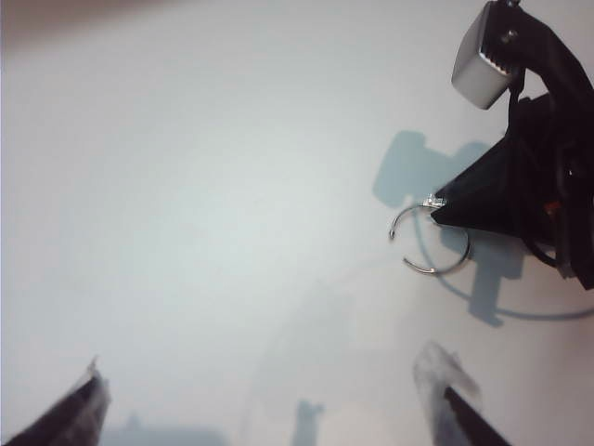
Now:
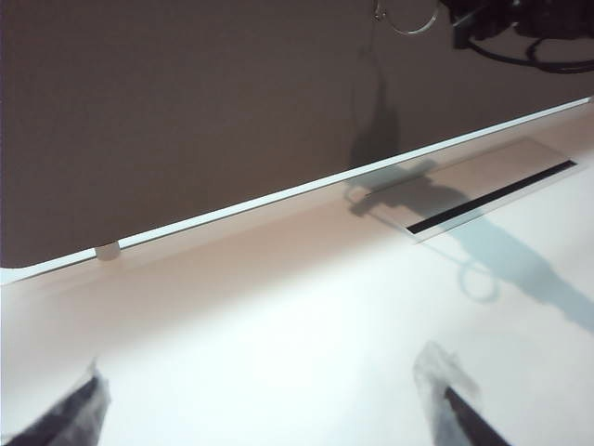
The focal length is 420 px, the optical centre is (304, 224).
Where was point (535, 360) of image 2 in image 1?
[435, 36]
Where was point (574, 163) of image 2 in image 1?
out of view
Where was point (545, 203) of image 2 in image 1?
out of view
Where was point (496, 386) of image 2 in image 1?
[396, 53]
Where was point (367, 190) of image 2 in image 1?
out of view
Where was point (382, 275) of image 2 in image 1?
out of view
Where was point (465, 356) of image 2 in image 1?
[373, 34]
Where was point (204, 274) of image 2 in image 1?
out of view
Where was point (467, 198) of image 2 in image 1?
out of view
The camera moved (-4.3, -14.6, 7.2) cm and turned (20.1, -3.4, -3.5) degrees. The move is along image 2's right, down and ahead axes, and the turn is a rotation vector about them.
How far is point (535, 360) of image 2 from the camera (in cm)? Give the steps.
In image 1: (435, 36)
Lens distortion: small
With the camera's turn undone = (435, 36) rotated by (-20.1, 3.4, 3.5) degrees = (457, 201)
Parallax in y = 201 - 360 = -159 px
Pixels from centre = 201 - 224 = -23 px
Depth = (focal length * move down - pixels from centre * move ahead) / parallax = (420 * (-14.6) - (-23) * 7.2) / (-159) = (-6132 - (-165.6)) / (-159) = -5966.4 / (-159) = 37.5 cm
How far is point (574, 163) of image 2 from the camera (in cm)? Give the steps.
In image 1: out of view, so can't triangulate
Depth by eye ≈ 67.8 cm
